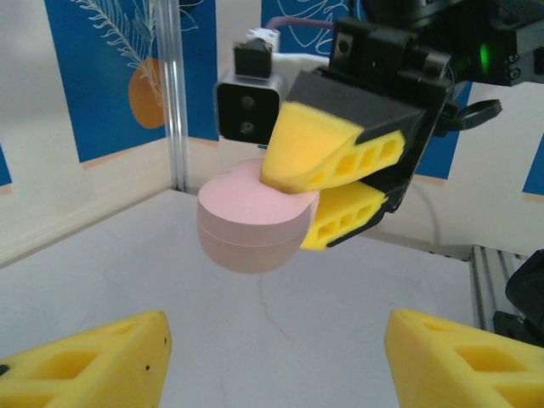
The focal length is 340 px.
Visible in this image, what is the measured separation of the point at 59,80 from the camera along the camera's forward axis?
1.955 ft

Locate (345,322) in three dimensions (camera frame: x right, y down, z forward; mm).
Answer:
(102, 166, 465)

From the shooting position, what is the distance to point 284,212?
111mm

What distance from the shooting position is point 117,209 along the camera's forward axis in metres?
0.773

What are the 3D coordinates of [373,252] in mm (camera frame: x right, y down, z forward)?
(191, 93, 632)

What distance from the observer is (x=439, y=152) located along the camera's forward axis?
0.637 m

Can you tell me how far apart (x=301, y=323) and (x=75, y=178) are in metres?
0.523

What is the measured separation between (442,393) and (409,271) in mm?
561

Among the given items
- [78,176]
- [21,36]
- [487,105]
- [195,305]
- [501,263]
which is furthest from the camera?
[78,176]

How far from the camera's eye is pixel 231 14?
0.719 metres

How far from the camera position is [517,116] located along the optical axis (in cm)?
56.5

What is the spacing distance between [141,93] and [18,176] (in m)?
0.320

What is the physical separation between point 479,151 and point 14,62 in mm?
806

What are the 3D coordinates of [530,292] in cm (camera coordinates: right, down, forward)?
(26.9, 9.3, 34.5)

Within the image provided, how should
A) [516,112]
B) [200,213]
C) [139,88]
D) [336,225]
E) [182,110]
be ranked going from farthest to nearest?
1. [182,110]
2. [139,88]
3. [516,112]
4. [336,225]
5. [200,213]

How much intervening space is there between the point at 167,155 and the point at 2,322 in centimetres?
54.3

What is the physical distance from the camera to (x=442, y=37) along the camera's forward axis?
225 millimetres

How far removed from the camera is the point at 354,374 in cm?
38.8

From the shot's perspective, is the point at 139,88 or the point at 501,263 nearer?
the point at 501,263

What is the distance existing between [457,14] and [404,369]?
24.0 cm

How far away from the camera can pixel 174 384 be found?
370 mm

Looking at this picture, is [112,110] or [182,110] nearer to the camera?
[112,110]
